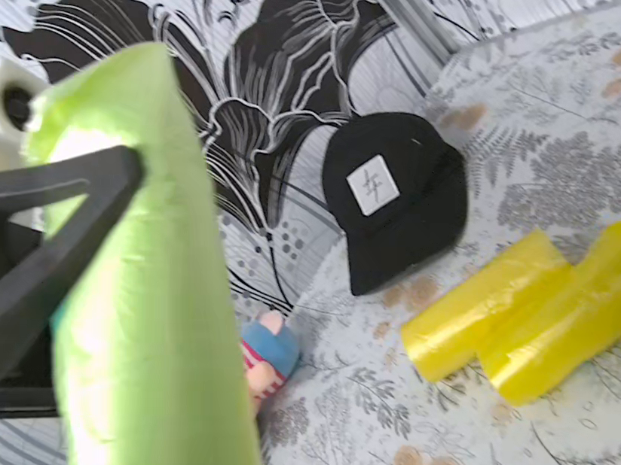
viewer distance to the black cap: 56.6 cm.
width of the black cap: 16.1 cm.
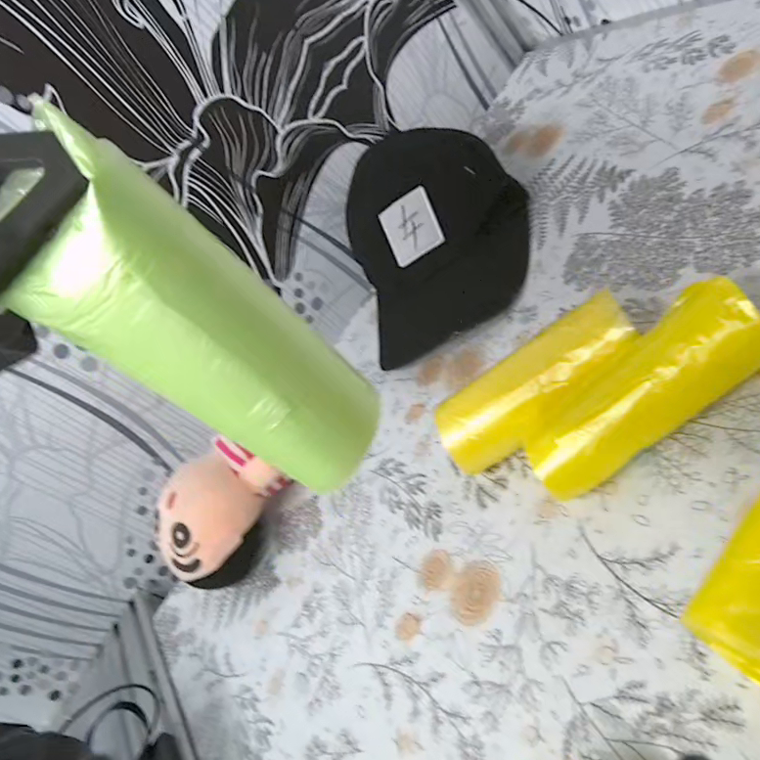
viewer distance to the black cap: 56.7 cm.
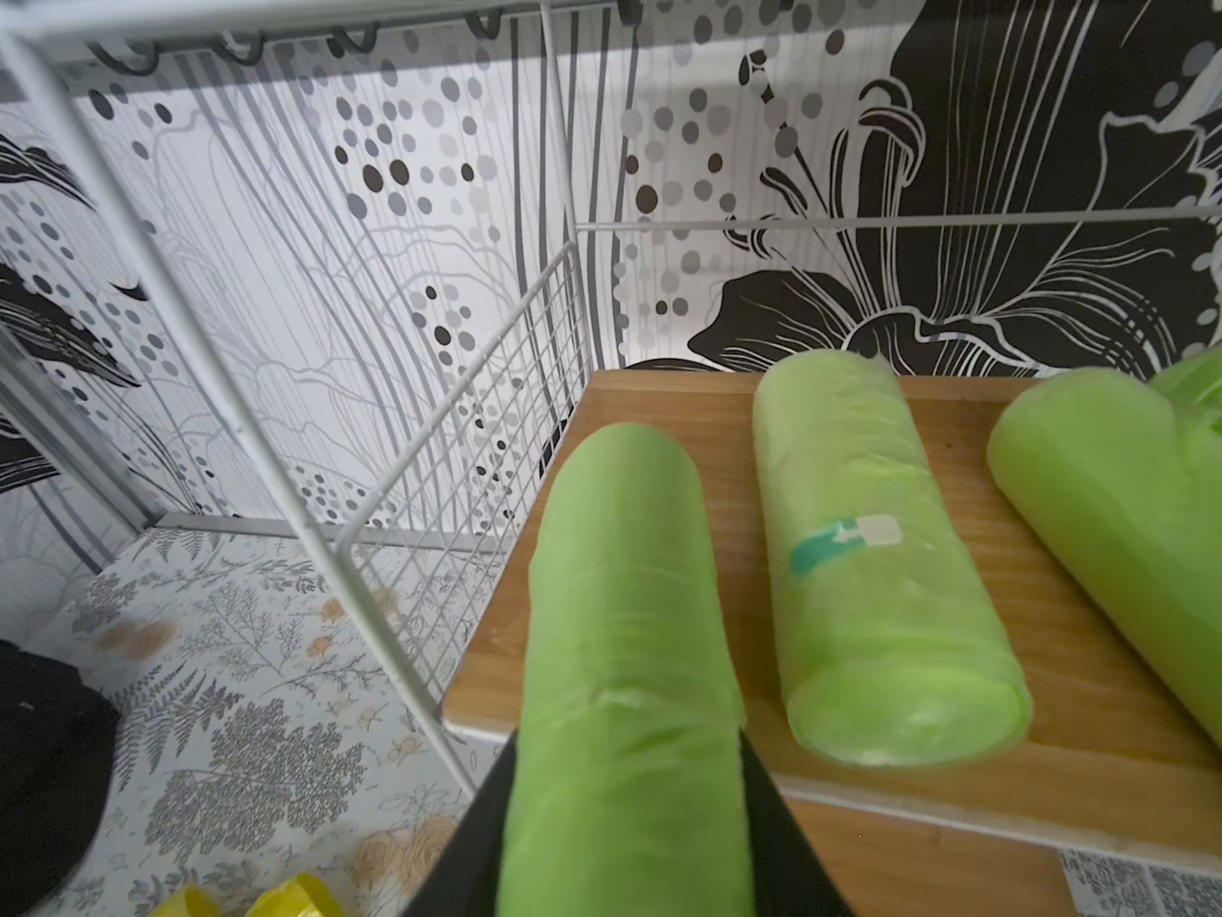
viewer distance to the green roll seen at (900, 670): 11.0 cm.
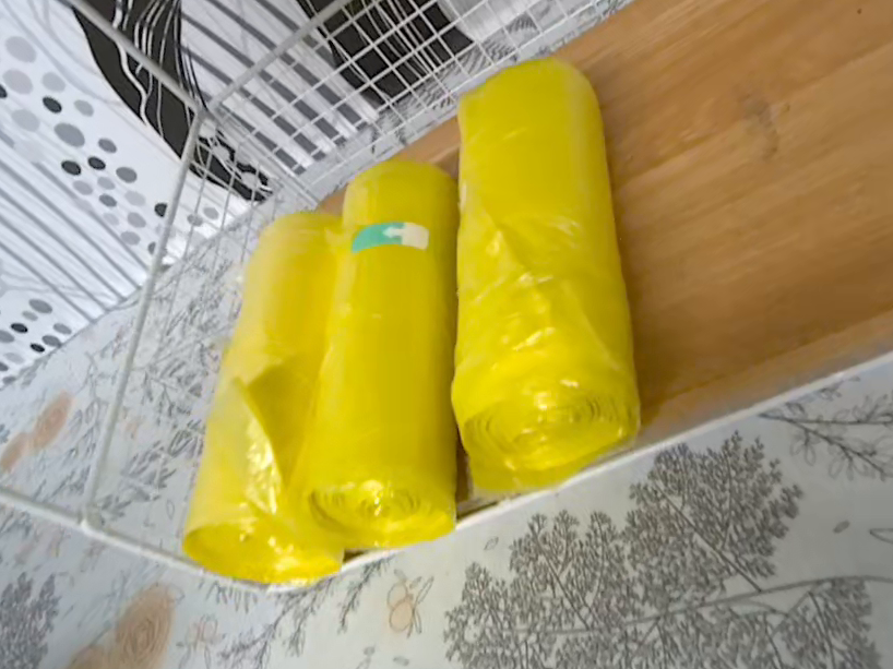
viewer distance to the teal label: 26.4 cm.
